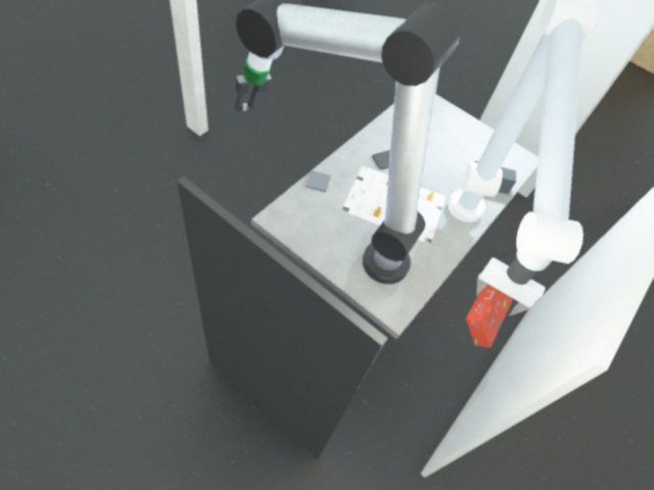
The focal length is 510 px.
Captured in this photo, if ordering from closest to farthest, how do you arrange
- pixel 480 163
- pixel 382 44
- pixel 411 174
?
pixel 382 44 → pixel 411 174 → pixel 480 163

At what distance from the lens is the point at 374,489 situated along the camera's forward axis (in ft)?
6.14

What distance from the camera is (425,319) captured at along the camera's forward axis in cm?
229.0

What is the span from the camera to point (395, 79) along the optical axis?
97.0cm

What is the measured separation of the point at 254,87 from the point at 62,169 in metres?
1.61

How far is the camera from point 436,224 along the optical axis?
1.62m

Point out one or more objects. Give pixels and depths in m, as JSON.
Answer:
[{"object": "box", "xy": [487, 314], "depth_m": 1.181}, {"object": "tile", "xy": [318, 181], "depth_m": 1.651}]

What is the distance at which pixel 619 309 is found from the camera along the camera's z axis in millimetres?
1053

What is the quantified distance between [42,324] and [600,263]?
207.4 cm

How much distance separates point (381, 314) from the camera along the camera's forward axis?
1421 millimetres

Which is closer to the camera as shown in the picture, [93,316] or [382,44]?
[382,44]

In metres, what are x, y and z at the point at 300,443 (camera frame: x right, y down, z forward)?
(-0.098, 0.749, 1.915)

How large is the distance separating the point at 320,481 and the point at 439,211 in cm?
107.3

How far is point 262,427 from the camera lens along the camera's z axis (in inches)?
76.48

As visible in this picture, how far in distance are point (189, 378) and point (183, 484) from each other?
0.39 meters

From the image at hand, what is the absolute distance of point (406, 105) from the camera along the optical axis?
102.1 centimetres

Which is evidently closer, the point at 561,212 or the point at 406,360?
the point at 561,212

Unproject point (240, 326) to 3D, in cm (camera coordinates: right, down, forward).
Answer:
(-25.5, 24.0, 149.8)
